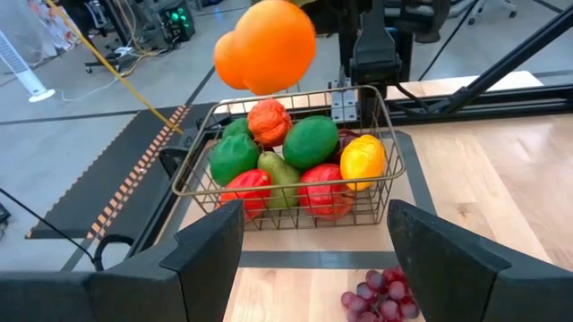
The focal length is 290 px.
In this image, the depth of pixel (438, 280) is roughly 76 mm.
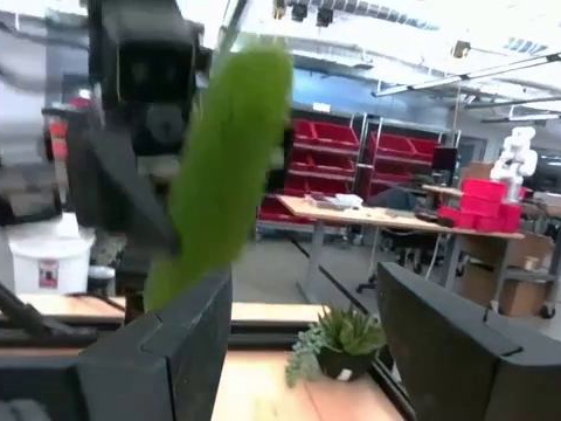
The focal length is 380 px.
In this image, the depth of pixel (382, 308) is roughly 101 mm.
